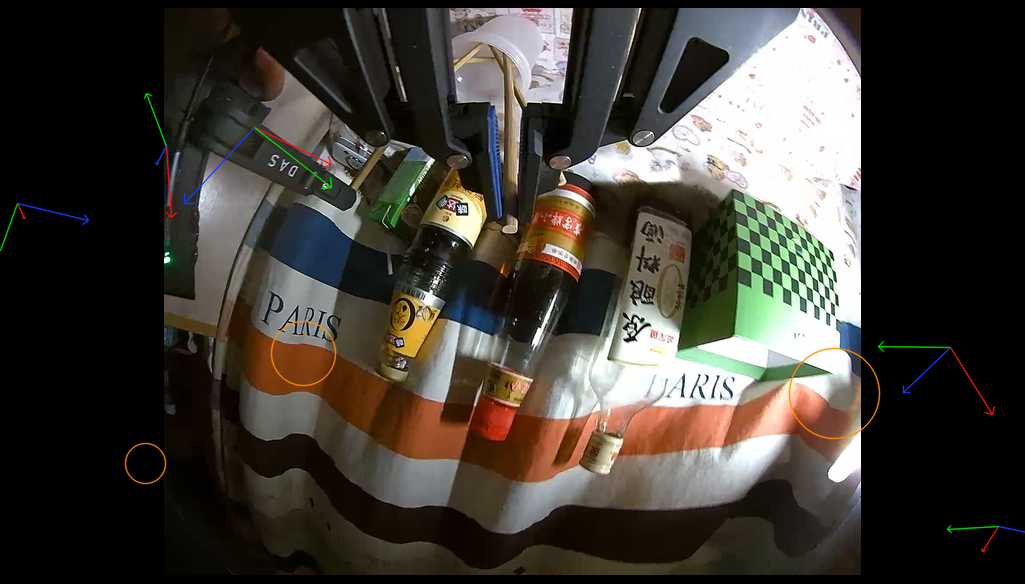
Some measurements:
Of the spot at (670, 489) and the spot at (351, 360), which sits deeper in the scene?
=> the spot at (351, 360)
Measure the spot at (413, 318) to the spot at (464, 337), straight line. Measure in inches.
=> 2.1 in
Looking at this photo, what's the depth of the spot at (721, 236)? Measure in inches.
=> 7.1 in
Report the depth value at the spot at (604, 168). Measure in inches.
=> 8.9 in
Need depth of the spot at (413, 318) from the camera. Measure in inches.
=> 8.9 in
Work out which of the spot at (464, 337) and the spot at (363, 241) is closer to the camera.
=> the spot at (464, 337)
